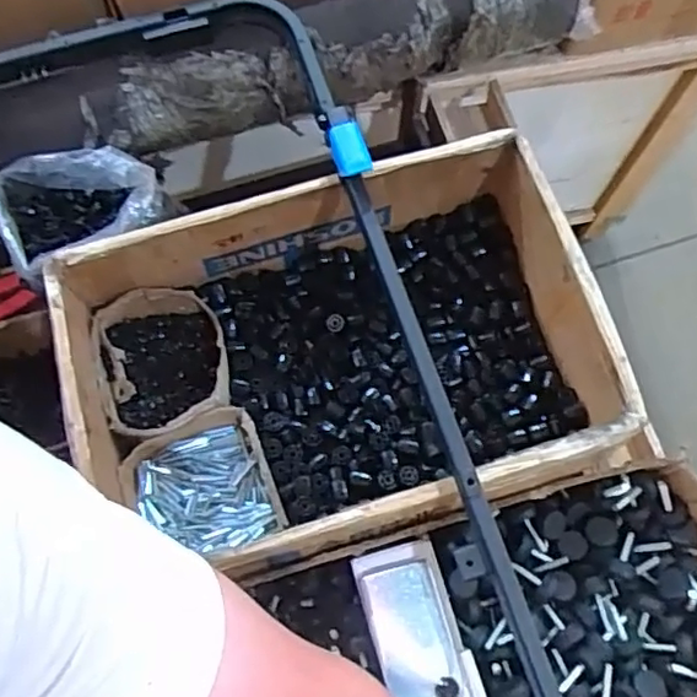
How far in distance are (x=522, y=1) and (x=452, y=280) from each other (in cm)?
34.5

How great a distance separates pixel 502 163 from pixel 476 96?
380mm

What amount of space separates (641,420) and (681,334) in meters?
1.085

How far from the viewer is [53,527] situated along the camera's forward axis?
0.894 feet

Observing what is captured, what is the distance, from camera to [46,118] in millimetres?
778

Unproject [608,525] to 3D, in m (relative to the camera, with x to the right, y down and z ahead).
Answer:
(0.264, 0.180, 0.722)

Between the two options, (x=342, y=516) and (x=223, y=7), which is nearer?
(x=342, y=516)

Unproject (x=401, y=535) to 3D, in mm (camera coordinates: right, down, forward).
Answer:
(52, 182, 691)

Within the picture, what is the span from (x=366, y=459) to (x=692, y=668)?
1.237ft

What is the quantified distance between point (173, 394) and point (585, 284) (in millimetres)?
462

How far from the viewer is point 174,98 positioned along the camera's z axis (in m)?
0.791

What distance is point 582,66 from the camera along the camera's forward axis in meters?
1.063

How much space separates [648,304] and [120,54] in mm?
1299

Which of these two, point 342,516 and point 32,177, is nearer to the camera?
point 342,516

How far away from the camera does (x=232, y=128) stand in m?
0.829

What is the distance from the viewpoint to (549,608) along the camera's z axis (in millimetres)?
715

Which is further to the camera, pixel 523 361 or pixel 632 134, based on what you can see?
pixel 632 134

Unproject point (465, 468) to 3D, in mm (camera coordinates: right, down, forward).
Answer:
(102, 104, 617)

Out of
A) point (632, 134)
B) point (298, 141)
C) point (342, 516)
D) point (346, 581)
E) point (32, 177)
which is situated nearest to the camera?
point (342, 516)

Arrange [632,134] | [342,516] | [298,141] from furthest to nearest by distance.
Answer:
[632,134] > [298,141] > [342,516]

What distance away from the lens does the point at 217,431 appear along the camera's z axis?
796 mm

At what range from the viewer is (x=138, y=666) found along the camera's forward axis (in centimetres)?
29.0

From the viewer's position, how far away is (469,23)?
32.24 inches
